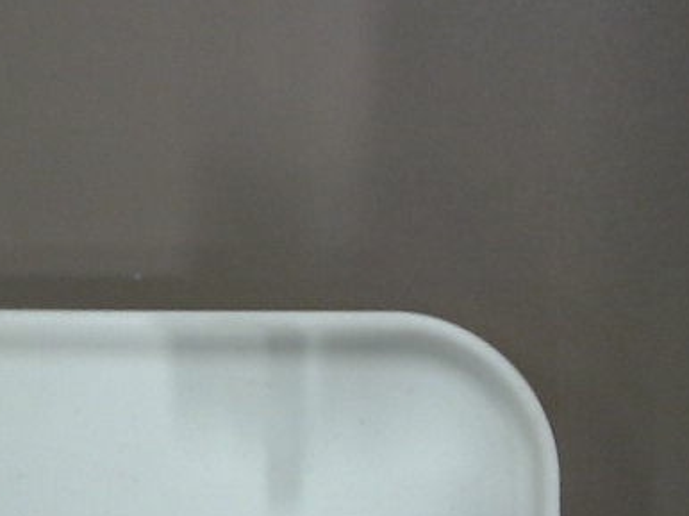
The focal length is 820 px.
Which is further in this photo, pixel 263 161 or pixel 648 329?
pixel 263 161

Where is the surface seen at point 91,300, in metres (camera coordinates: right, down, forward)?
(-0.063, 0.011, 0.211)

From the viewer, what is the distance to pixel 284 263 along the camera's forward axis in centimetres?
19.7

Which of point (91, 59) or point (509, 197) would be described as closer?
point (509, 197)

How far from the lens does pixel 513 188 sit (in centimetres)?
18.1

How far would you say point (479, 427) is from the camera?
0.186 metres

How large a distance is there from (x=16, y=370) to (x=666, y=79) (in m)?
0.170

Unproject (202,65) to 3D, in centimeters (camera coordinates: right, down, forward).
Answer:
(-3.4, -4.6, 19.9)

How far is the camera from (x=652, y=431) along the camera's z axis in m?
0.177

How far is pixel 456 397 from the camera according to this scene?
18.7 centimetres

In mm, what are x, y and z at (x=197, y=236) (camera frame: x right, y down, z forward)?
(-35, -5, 202)

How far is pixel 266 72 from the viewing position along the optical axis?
0.195 meters

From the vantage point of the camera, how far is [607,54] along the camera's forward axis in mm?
174

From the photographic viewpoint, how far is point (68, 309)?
0.697ft

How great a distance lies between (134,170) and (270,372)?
60 millimetres

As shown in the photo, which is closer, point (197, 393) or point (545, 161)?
point (545, 161)

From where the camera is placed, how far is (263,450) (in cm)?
19.9

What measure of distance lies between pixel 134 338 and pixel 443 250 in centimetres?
7.8

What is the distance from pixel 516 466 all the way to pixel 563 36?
9.6 centimetres

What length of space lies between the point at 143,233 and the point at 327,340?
0.174 feet

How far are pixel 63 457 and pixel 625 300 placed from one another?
14.1 centimetres
